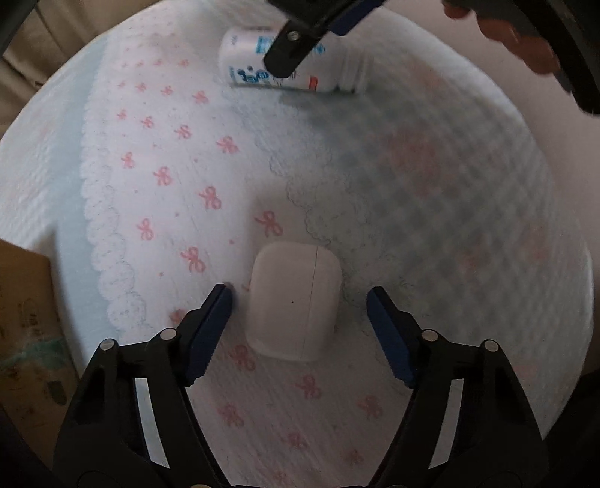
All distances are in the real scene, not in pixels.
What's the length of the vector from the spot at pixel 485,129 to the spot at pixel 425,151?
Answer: 10.2 centimetres.
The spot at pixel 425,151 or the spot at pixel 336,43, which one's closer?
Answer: The spot at pixel 336,43.
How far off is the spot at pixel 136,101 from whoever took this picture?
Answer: 15.0 centimetres.
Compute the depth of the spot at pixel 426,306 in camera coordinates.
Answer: 11.2 centimetres.
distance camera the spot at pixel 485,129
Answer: 15.6 centimetres.
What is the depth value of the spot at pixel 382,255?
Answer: 12.1 centimetres.
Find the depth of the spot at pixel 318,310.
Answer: 10.2 centimetres.
